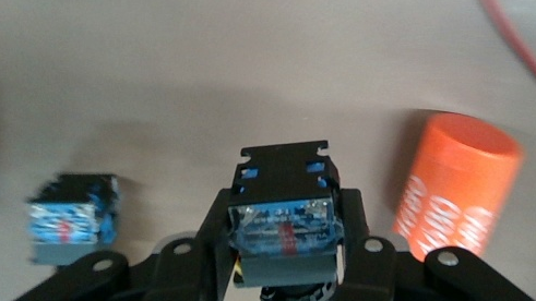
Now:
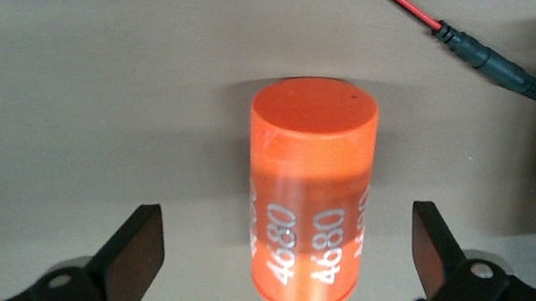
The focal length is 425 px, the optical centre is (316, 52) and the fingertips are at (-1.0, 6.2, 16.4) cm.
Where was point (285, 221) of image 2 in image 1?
[445, 211]
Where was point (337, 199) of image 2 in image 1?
[487, 202]
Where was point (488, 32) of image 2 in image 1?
out of view
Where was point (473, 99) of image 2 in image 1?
out of view
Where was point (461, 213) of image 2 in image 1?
out of view
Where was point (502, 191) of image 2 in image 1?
out of view
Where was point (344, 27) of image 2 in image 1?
[496, 84]
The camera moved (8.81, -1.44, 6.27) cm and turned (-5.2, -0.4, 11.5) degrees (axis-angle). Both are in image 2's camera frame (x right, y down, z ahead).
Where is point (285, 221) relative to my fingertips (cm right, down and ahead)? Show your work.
Match in image 1: (445, 211)
Lens distortion: small
Without the rotation = (445, 211) rotated by (5.2, 0.4, -11.5) degrees = (469, 141)
Disparity in x = 469 - 285 = 184 px
Pixels from centre = 469 - 316 = 153 px
Depth = (focal length * move right - pixels from centre * move ahead) / disparity = (425 * 8.81 - 153 * 6.27) / 184 = (3744.25 - 959.31) / 184 = 2784.94 / 184 = 15.1 cm
Right of the camera = (x - centre x) * depth / focal length = (285 - 316) * 15.1 / 425 = -1.1 cm
Down from the camera = (y - centre y) * depth / focal length = (221 - 52) * 15.1 / 425 = 6.0 cm
Offset = (right, down, depth) - fingertips = (-1.1, 6.0, 15.1) - (-1.0, 6.2, 16.4) = (-0.1, -0.2, -1.3) cm
Between the fingers? yes
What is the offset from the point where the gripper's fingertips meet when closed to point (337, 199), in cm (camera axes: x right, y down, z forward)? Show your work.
Match in image 1: (487, 202)
Lens distortion: small
Without the rotation = (487, 202) rotated by (5.2, 0.4, -11.5) degrees = (509, 124)
Disparity in x = 509 - 337 = 172 px
Pixels from centre = 509 - 316 = 193 px
Depth = (focal length * move right - pixels from centre * move ahead) / disparity = (425 * 8.81 - 193 * 6.27) / 172 = (3744.25 - 1210.11) / 172 = 2534.14 / 172 = 14.7 cm
Right of the camera = (x - centre x) * depth / focal length = (337 - 316) * 14.7 / 425 = 0.7 cm
Down from the camera = (y - centre y) * depth / focal length = (199 - 52) * 14.7 / 425 = 5.1 cm
Offset = (right, down, depth) - fingertips = (0.7, 5.1, 14.7) - (-1.0, 6.2, 16.4) = (1.7, -1.1, -1.7) cm
Between the fingers? maybe
